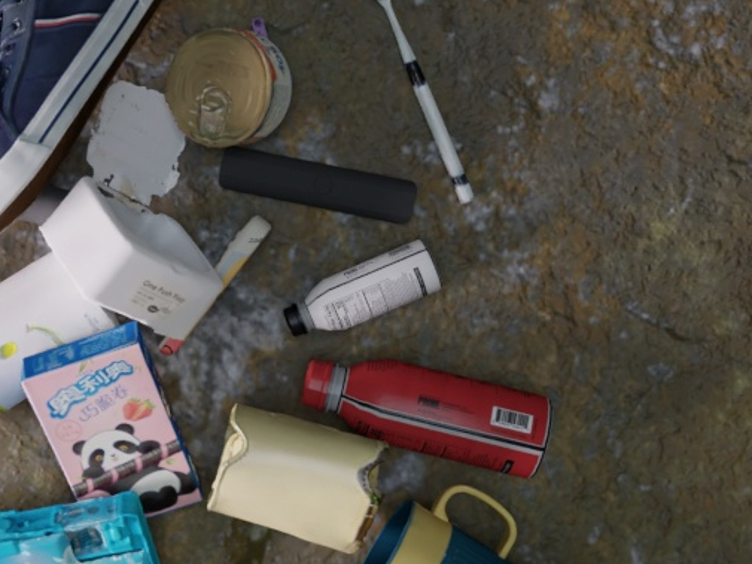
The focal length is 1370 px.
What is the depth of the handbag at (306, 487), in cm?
97.5
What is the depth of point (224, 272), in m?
1.006
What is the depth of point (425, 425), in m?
0.964
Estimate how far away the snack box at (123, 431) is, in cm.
98.4
